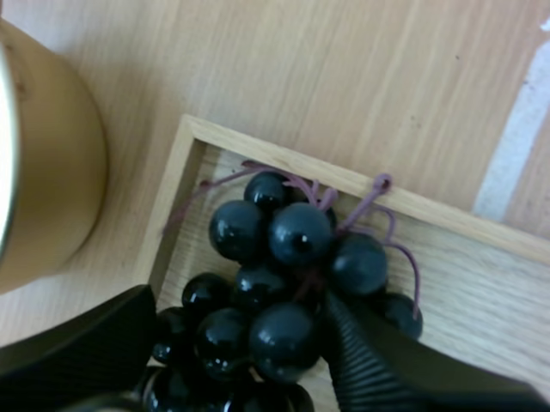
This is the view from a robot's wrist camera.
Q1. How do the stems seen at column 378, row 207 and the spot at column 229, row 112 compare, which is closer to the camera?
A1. The stems seen at column 378, row 207.

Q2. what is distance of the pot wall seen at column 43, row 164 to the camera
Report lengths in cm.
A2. Approx. 10.8 centimeters.

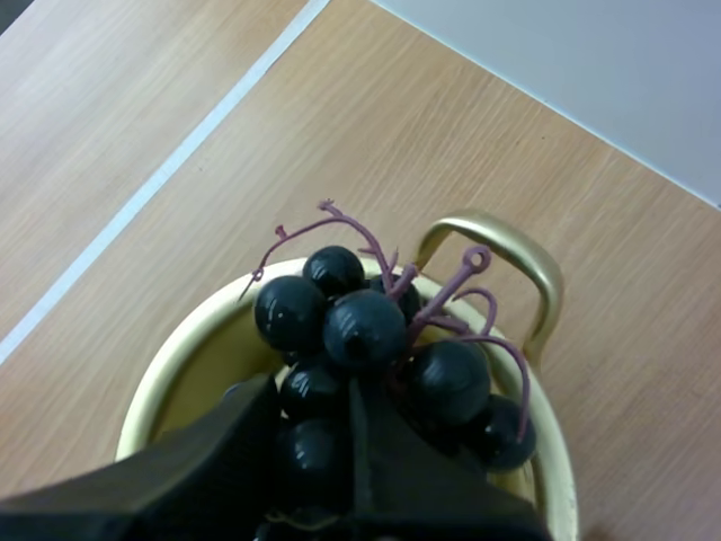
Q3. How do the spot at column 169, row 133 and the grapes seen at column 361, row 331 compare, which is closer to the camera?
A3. The grapes seen at column 361, row 331.

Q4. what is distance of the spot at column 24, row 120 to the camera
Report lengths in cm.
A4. Approx. 32.7 centimeters.

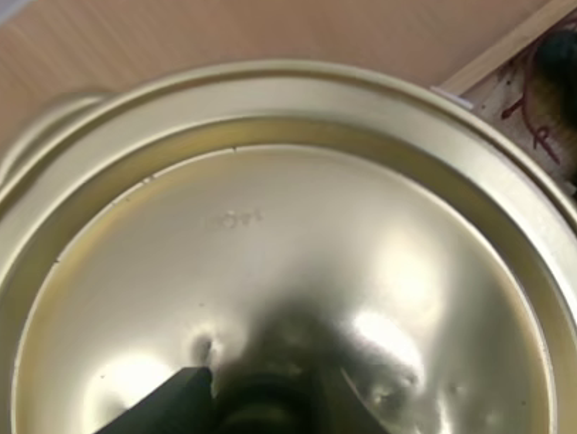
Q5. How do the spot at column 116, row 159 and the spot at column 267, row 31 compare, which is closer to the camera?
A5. The spot at column 116, row 159.

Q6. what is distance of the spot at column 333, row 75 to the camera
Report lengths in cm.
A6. Approx. 13.0 centimeters.

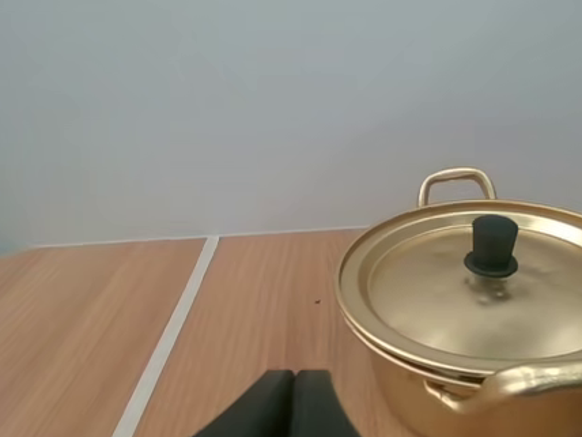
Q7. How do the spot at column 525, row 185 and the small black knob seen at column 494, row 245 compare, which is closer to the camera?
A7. The small black knob seen at column 494, row 245.

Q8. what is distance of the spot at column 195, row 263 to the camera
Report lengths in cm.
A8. Approx. 47.3 centimeters.

